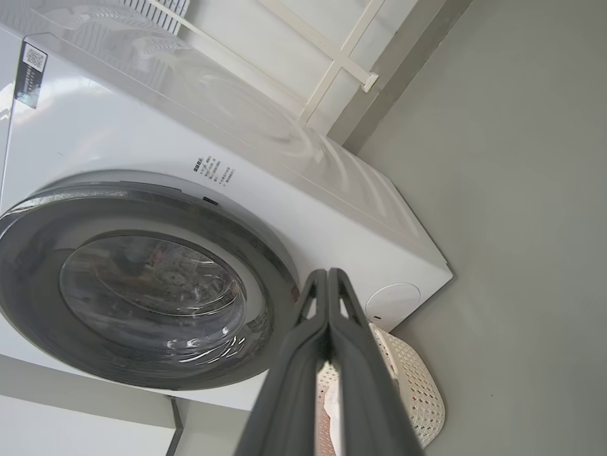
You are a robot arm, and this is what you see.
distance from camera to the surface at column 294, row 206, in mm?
That's 473 millimeters.
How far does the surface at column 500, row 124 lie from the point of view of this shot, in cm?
Its depth is about 68.2 centimeters.
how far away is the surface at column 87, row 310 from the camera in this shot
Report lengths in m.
0.578 meters or so.
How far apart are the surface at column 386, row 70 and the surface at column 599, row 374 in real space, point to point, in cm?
119.6 centimeters
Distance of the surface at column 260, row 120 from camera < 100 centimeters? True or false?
True.
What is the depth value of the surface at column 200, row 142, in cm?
Somewhere near 41.6 centimeters.
